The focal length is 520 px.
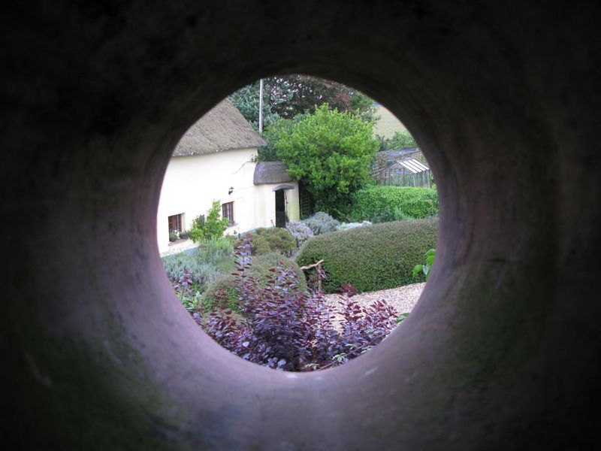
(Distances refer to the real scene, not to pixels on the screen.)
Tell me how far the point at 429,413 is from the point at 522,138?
2.65 feet

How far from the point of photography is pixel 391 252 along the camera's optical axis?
10.7 metres

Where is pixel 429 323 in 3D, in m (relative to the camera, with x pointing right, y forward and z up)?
(0.44, 1.77, -0.33)

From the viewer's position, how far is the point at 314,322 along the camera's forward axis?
4.73 m

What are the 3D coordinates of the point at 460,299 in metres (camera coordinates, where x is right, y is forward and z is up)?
(0.50, 1.63, -0.23)

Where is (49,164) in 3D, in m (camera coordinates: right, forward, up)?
(-0.57, 1.19, 0.14)

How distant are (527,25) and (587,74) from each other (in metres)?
0.17

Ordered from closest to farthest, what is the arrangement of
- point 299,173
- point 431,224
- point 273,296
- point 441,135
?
point 441,135 → point 273,296 → point 431,224 → point 299,173

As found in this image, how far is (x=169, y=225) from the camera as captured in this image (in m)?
12.7

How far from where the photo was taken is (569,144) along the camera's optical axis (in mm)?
1218

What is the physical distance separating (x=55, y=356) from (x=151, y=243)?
73 cm

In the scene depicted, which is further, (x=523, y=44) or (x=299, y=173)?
(x=299, y=173)

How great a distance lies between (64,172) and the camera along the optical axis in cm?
126

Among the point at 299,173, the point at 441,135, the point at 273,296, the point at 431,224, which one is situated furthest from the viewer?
the point at 299,173

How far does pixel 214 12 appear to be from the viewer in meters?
1.24

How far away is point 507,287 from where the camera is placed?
4.75ft

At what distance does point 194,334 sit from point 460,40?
1407 millimetres

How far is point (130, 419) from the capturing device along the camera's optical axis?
54.6 inches

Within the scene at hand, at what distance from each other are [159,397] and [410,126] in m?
1.48

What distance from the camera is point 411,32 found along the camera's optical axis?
1.41 meters

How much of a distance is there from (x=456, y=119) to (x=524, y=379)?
31.3 inches

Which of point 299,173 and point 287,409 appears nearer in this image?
point 287,409

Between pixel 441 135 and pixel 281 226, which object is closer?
pixel 441 135
